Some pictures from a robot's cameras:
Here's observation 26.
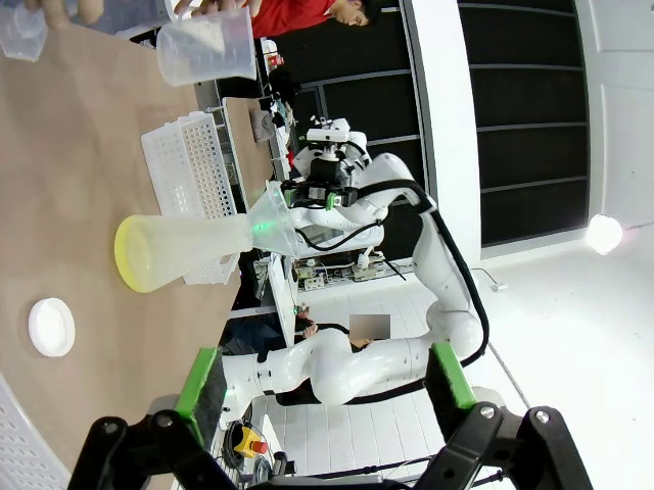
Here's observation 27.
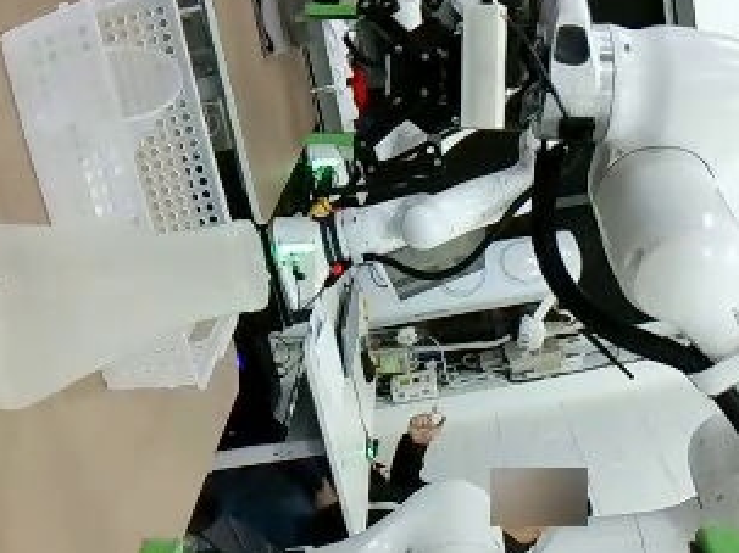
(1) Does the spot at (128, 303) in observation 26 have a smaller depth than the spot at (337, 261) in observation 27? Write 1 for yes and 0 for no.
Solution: 1
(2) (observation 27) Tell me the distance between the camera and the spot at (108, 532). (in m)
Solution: 0.57 metres.
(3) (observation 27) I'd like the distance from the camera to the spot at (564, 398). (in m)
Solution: 4.81 metres.
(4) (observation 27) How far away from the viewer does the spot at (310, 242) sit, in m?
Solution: 2.00 metres.
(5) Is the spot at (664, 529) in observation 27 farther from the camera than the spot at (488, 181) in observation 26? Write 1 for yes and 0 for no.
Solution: 0
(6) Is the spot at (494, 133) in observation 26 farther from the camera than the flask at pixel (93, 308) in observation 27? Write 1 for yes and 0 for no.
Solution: 1
